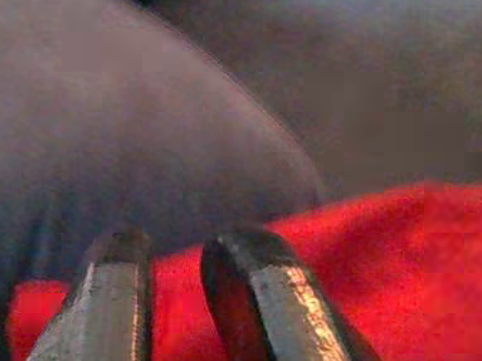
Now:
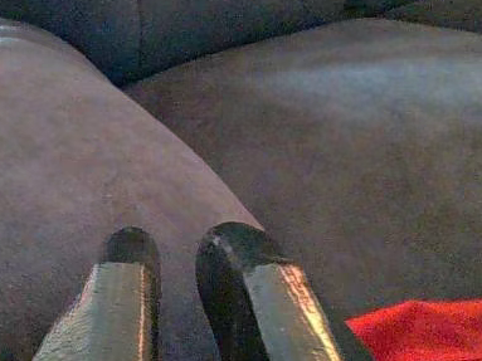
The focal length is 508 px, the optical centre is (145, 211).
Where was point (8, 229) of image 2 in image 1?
[30, 104]
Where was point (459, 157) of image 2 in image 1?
[474, 62]
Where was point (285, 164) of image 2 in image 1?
[296, 74]
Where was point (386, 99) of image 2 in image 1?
[400, 10]
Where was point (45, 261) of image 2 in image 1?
[69, 130]
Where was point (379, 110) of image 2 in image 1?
[392, 19]
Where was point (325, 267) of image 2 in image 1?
[337, 168]
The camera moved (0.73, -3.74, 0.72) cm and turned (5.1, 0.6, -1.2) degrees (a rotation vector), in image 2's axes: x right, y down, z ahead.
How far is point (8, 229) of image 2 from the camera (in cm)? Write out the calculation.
Same point in image 1: (30, 104)
Lens distortion: small
With the camera's turn undone = (30, 104) rotated by (-5.1, -0.6, 1.2) degrees = (28, 148)
Shift in y = 148 - 229 = -81 px
Pixels from centre = 148 - 211 = -63 px
Depth = (focal length × move down - pixels from centre × move ahead) / shift = (508 × (-3.74) - (-63) × 0.72) / (-81) = (-1899.92 - (-45.36)) / (-81) = -1854.56 / (-81) = 22.9 cm
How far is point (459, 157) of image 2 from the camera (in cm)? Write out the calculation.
Same point in image 1: (474, 62)
Lens distortion: too large to triangulate
Depth ≈ 43.9 cm
